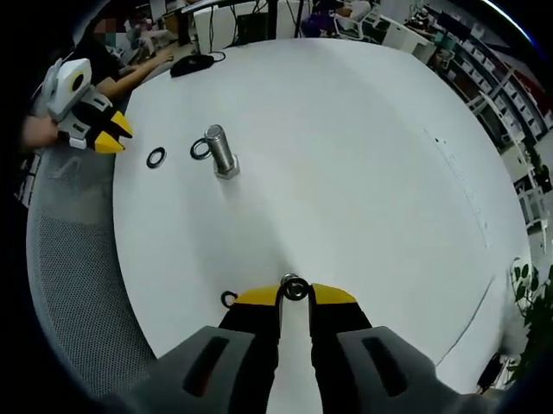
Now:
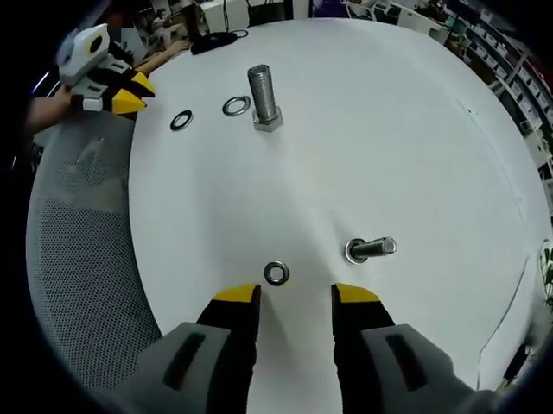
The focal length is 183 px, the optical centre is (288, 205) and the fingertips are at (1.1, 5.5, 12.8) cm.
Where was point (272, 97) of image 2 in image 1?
[229, 152]
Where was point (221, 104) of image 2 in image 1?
[190, 145]
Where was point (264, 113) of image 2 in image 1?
[223, 164]
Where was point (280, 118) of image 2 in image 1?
[237, 168]
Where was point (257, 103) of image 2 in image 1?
[216, 156]
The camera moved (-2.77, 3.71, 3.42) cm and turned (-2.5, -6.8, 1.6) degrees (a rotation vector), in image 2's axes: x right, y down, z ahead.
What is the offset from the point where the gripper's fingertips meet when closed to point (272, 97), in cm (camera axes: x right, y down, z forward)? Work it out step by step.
In image 1: (229, 152)
Lens distortion: too large to triangulate
Estimated depth ≈ 14.4 cm
Right of the camera ≈ -1.5 cm
Down from the camera ≈ -9.8 cm
From the fingertips = (right, down, depth) − fingertips = (-1.5, -9.8, 14.4) − (1.1, 5.5, 12.8) = (-2.6, -15.3, 1.6) cm
Is that point where the fingertips would close? no
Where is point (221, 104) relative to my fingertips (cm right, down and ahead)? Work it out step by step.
In image 1: (190, 145)
Lens distortion: too large to triangulate
Estimated depth ≈ 19.6 cm
Right of the camera ≈ -8.6 cm
Down from the camera ≈ -13.0 cm
From the fingertips = (right, down, depth) − fingertips = (-8.6, -13.0, 19.6) − (1.1, 5.5, 12.8) = (-9.7, -18.5, 6.8) cm
Is that point where the fingertips would close? no
